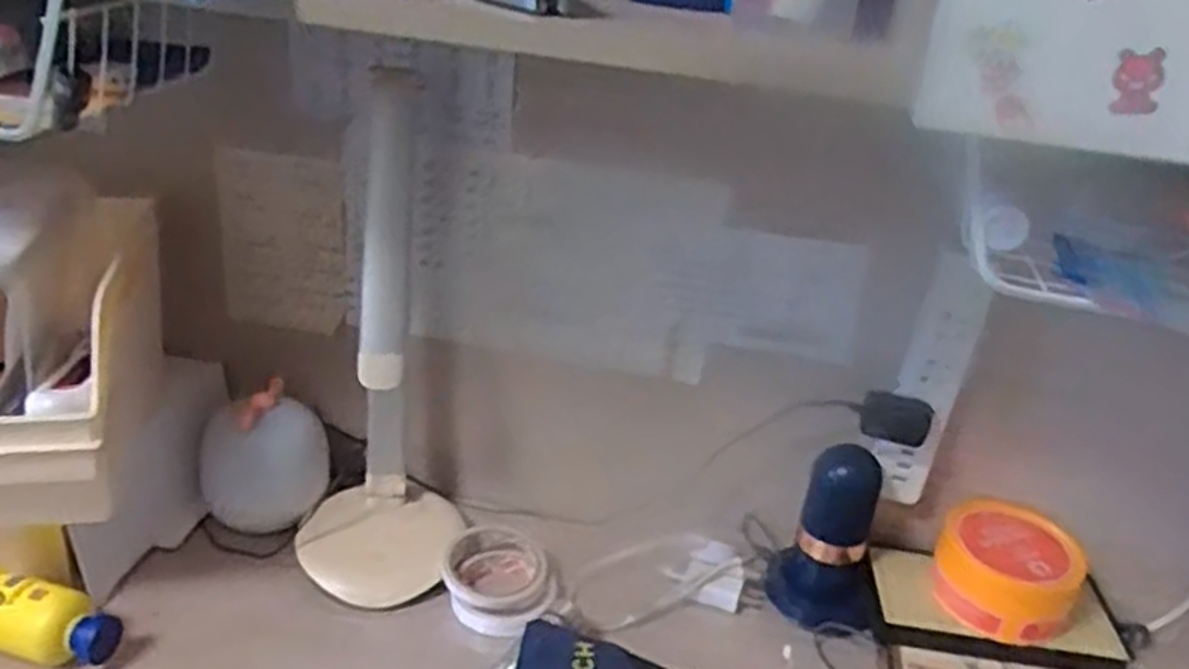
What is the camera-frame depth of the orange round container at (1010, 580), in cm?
81.8
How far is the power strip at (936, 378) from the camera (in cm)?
79.0
